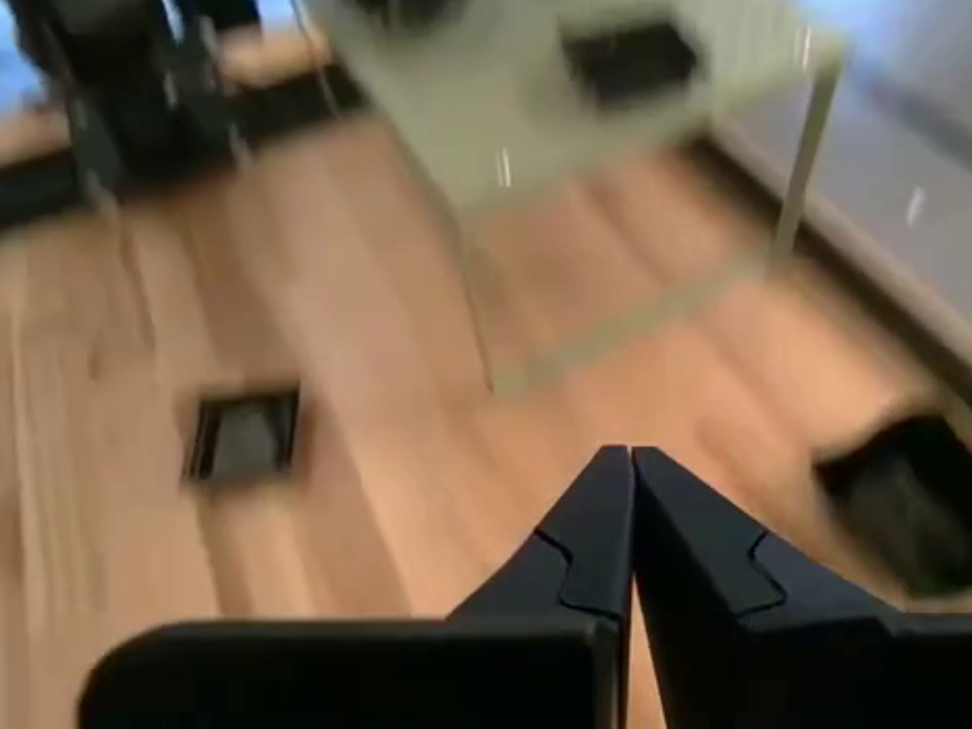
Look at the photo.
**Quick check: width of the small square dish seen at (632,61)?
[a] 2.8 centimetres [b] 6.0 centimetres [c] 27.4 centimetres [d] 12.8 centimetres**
b

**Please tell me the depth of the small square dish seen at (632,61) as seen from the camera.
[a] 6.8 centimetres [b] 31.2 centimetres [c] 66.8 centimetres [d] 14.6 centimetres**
b

